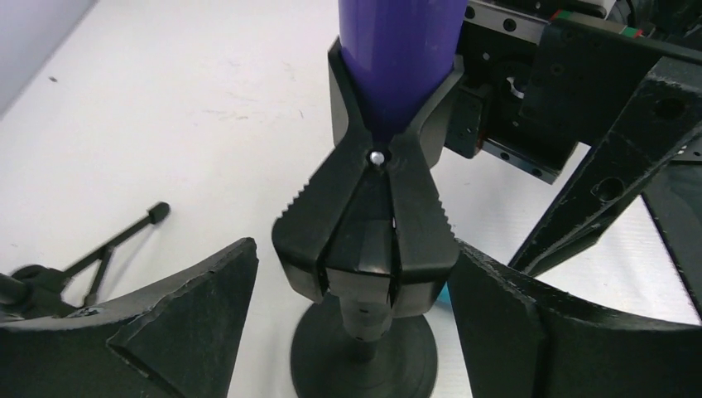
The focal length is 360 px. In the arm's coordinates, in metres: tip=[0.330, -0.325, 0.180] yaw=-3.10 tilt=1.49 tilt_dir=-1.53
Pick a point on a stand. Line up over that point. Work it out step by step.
Stand: pixel (342, 366)
Going straight down, the gripper lands at: (351, 247)
Gap right in the image ≈ -0.009 m
Gap up in the image ≈ -0.020 m
Image right, in the arm's axes = (cos(yaw), sin(yaw)) = (cos(-3.10), sin(-3.10)) = (-0.999, -0.042)
Image up, in the arm's axes = (-sin(yaw), cos(yaw)) = (0.042, -0.999)
Move = gap right × image right + gap up × image up = -0.009 × (-0.999, -0.042) + (-0.020) × (0.042, -0.999) = (0.008, 0.020) m
Target = tip + move = (0.330, -0.325) + (0.008, 0.020) = (0.338, -0.305) m
Length of the move = √(0.008² + 0.020²) = 0.022 m
Lined up before the move (within 0.02 m)? 0.022 ≥ 0.02, so no
